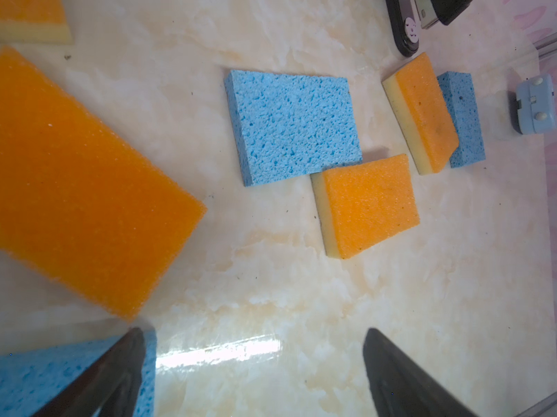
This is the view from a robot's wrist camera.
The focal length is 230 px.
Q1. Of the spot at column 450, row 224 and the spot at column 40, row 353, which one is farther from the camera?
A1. The spot at column 450, row 224 is the more distant one.

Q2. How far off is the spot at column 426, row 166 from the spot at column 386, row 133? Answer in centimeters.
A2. Close to 6.5 centimeters.

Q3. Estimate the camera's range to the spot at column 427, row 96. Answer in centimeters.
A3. It's about 28.8 centimeters away.

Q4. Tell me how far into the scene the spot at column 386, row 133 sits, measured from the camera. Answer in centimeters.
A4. I'd say 27.4 centimeters.

